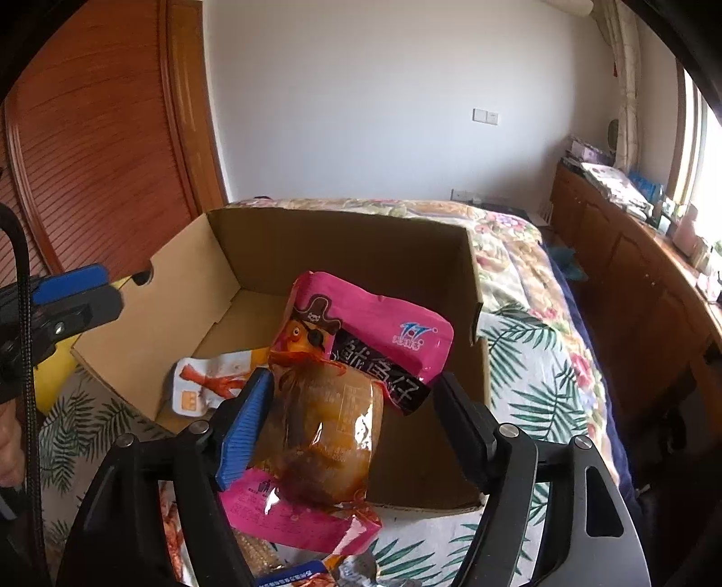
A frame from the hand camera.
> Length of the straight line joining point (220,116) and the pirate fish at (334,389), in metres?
2.330
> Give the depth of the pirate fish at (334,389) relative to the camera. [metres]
0.093
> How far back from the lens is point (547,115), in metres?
1.185
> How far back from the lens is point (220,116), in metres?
1.620
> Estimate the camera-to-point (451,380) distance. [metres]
0.098
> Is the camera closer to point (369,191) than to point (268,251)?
nope
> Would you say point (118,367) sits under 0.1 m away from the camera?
nope
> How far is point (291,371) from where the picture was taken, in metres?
0.106
